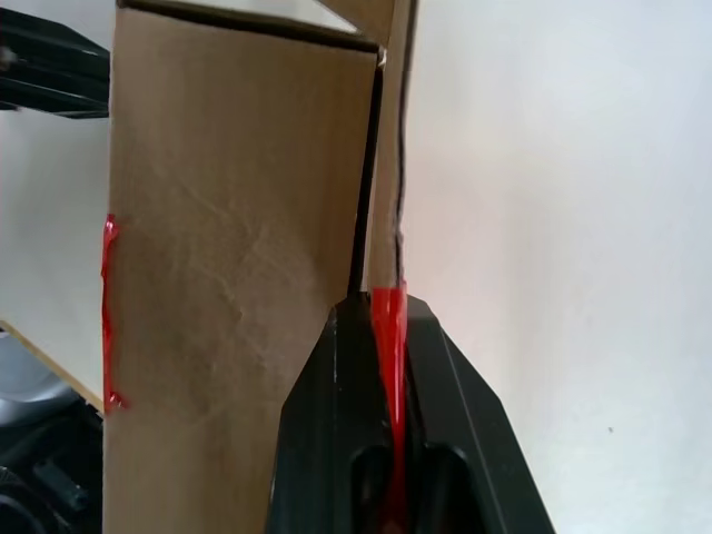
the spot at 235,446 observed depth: 108 mm
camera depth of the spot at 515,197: 182 mm
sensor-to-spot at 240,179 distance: 101 mm
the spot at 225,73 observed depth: 98 mm
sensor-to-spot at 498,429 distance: 60 mm
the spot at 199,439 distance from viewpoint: 110 mm
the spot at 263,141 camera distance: 100 mm
